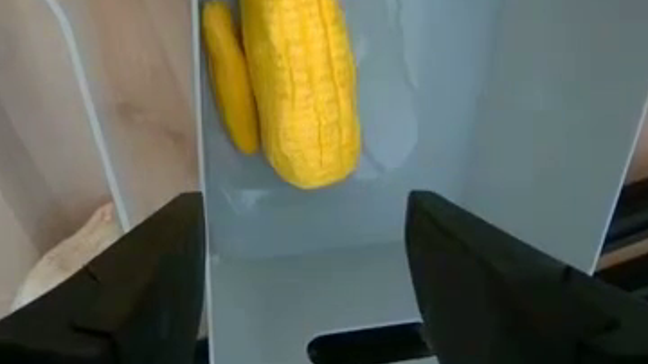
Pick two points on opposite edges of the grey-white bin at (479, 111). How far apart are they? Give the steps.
Actual size ~ 15.5 cm
Endpoints: (197, 111), (645, 111)
Size in the image = 645 - 197 = 448 px
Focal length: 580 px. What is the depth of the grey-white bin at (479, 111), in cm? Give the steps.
Distance from the camera = focal length * actual size / size in the image = 580 * 15.5 / 448 = 20.1 cm
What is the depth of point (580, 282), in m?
0.069
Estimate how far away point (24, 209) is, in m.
0.248
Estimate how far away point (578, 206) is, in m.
0.202
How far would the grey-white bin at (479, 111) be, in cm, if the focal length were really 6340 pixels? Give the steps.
Distance from the camera = focal length * actual size / size in the image = 6340 * 15.5 / 448 = 219.4 cm
